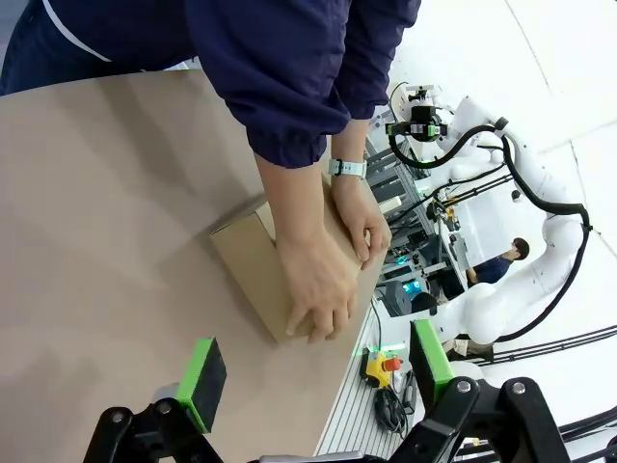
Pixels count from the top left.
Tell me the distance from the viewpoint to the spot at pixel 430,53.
The spot at pixel 430,53 has a depth from the camera of 333.7 centimetres.
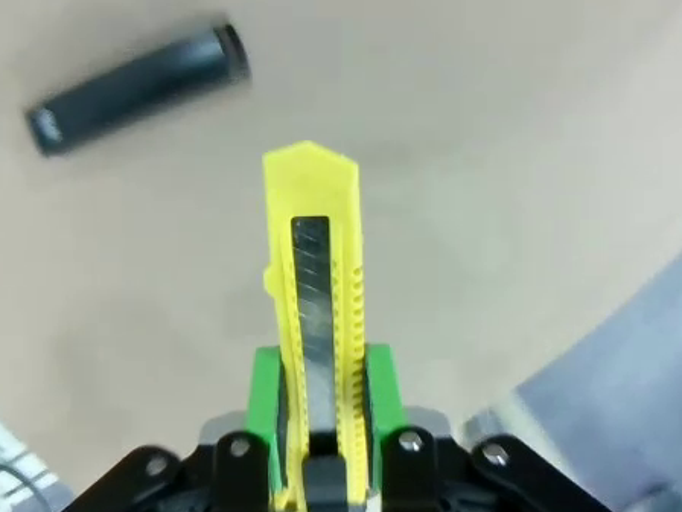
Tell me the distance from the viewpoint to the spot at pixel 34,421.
The spot at pixel 34,421 has a depth from the camera of 32.6 centimetres.
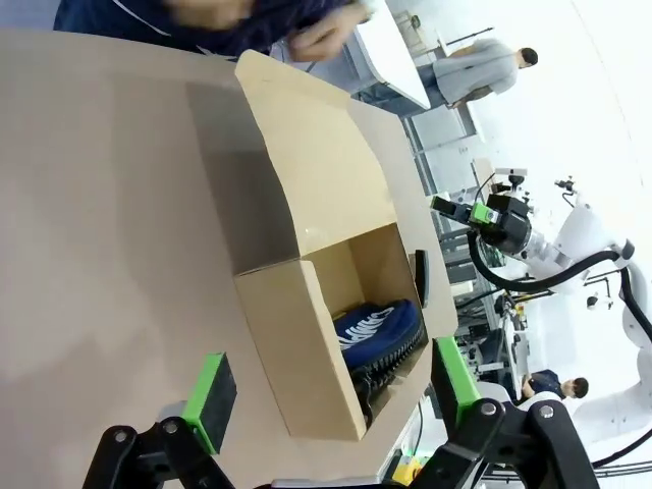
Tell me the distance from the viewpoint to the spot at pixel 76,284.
The spot at pixel 76,284 has a depth from the camera of 21.6 centimetres.
